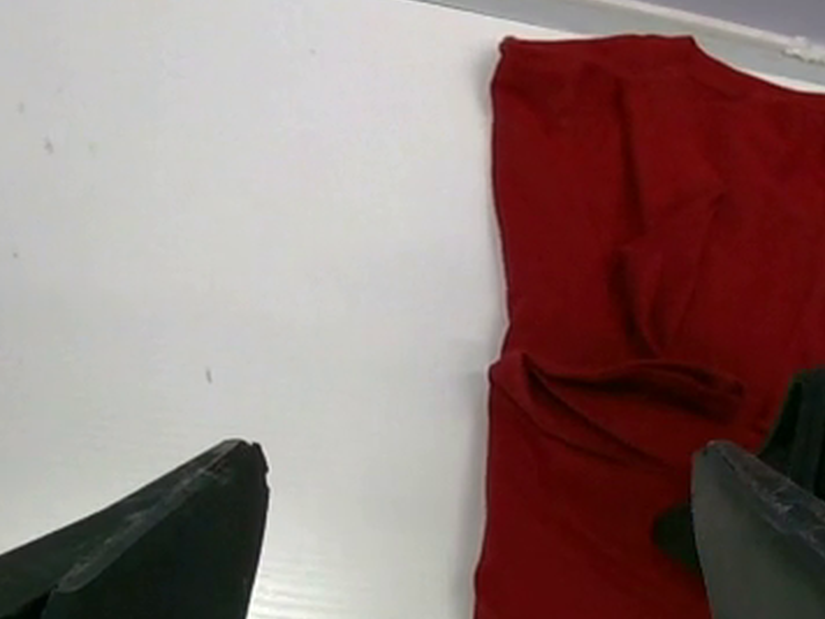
What distance is the red cloth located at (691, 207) from the robot's fingertips?
[A] 75.5 cm
[B] 156.8 cm
[C] 325.8 cm
[D] 36.3 cm
=> D
